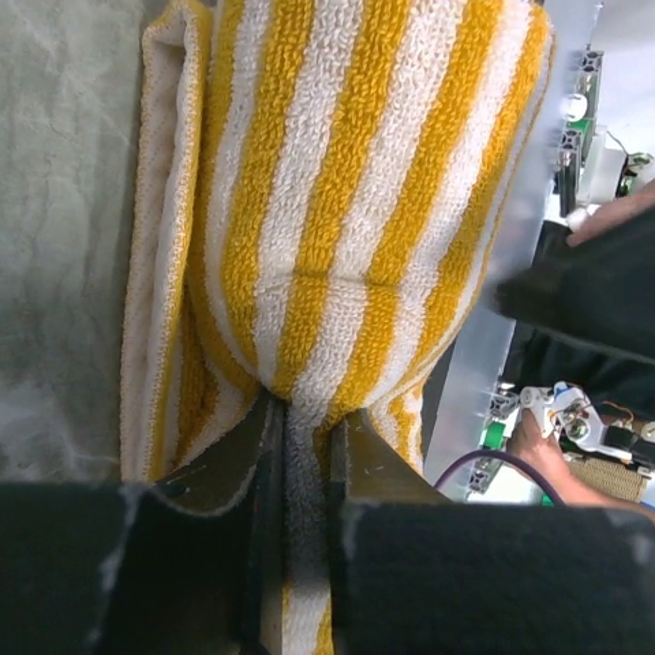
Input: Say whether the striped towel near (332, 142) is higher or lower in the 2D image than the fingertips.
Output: In the 2D image, the striped towel near (332, 142) appears higher than the fingertips.
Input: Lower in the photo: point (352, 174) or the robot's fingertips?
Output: In the photo, the robot's fingertips appear lower than point (352, 174).
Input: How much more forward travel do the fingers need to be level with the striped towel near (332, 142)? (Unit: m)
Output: 0.016 metres ahead.
